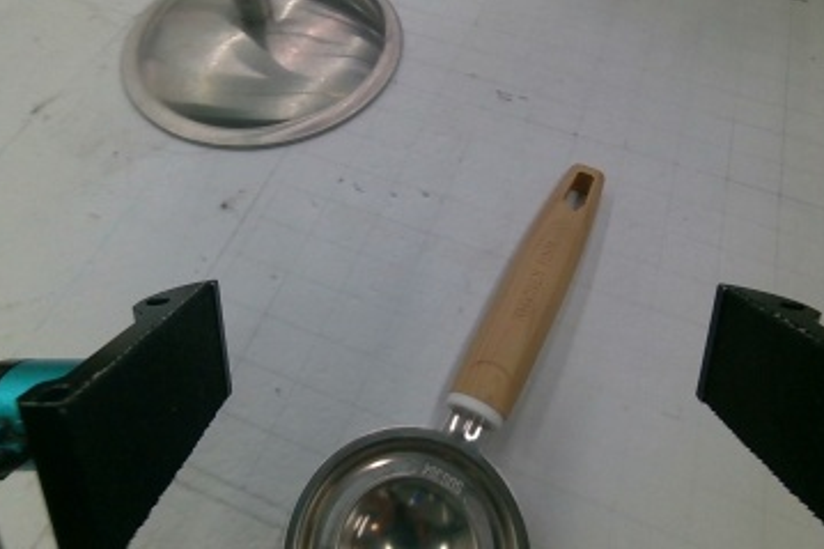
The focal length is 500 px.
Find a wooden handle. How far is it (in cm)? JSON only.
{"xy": [522, 308], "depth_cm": 17.9}
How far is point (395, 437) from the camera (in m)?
0.165
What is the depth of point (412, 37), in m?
0.273
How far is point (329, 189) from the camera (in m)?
0.225
